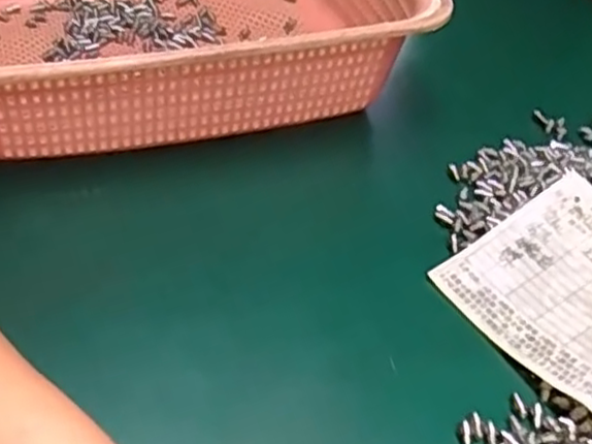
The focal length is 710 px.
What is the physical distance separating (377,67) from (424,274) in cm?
11.9

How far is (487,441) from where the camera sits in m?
0.29

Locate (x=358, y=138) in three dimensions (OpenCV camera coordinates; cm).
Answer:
(3.7, -5.0, 43.2)

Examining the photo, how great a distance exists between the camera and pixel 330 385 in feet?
0.99

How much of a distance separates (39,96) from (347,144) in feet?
0.59

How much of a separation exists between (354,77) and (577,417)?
0.20 meters

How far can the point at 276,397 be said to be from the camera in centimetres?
29.6

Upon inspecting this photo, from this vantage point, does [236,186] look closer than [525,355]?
No

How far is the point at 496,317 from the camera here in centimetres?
33.0

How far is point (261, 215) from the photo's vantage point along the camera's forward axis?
1.194ft

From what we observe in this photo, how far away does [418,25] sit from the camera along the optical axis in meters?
0.37

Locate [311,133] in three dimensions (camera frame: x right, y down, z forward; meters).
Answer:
(0.009, -0.052, 0.420)

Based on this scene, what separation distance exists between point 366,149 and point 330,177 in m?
0.04

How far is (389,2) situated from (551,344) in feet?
0.72

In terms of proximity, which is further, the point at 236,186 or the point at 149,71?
the point at 236,186

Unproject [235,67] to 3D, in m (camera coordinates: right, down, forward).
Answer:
(-0.031, -0.078, 0.354)

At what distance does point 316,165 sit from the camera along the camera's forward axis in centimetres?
40.1

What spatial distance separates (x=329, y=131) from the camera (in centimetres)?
42.4

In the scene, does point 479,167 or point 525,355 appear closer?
point 525,355

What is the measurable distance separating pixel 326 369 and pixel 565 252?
0.13 m

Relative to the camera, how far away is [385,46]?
0.38 metres

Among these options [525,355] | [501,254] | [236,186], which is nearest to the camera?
[525,355]

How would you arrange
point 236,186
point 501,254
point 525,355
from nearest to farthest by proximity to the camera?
point 525,355
point 501,254
point 236,186
